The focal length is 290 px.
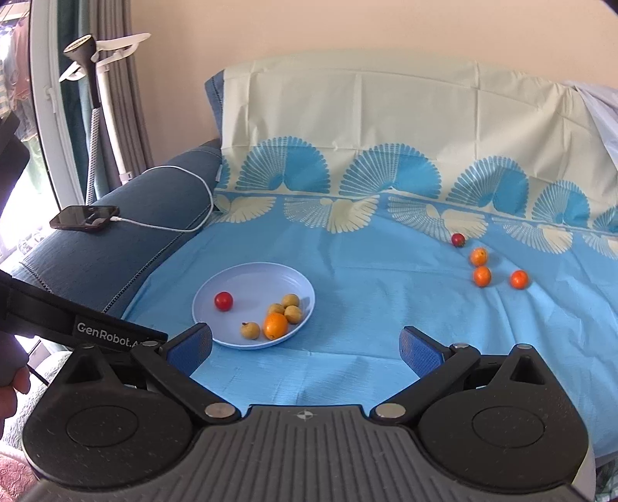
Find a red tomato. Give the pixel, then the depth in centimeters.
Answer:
(223, 300), 43.4 centimeters

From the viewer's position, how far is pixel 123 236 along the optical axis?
1.439 ft

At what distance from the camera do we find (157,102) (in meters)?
0.897

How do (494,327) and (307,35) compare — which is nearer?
(494,327)

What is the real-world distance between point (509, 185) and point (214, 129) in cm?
95.4

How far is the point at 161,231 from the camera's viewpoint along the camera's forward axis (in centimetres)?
53.6

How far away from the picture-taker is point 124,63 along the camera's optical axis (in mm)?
734

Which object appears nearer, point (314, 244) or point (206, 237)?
point (314, 244)

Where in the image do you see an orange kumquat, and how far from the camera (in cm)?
[275,324], 38.4 cm

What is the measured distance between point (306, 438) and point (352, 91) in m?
0.747

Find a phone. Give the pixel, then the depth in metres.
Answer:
(85, 218), 0.400 metres

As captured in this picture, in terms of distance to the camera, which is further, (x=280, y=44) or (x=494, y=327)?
(x=280, y=44)

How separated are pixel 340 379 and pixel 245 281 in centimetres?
24.3

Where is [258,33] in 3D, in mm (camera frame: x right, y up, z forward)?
(-150, 709, 696)

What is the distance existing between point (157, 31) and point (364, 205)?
1.002 meters

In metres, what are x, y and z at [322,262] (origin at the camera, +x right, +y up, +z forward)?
(0.030, -0.007, 0.540)

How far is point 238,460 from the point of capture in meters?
0.042

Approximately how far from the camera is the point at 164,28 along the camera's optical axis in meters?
0.710

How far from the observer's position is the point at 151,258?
513 mm

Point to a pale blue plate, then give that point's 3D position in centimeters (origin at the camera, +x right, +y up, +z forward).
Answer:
(247, 276), at (-10.2, -3.1, 50.0)

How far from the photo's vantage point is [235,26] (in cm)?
68.9
